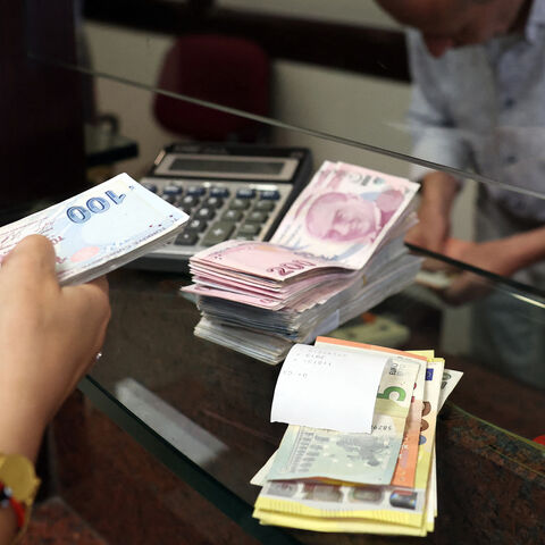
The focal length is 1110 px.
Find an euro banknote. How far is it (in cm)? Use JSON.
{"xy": [353, 445], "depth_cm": 55.4}
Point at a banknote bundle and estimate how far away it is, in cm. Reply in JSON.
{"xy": [309, 263], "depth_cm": 65.5}
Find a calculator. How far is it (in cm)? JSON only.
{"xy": [223, 194], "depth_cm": 77.0}
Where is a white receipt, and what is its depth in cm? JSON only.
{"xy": [328, 388], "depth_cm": 57.4}
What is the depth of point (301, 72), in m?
0.74
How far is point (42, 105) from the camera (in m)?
0.86
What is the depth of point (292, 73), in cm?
74.7
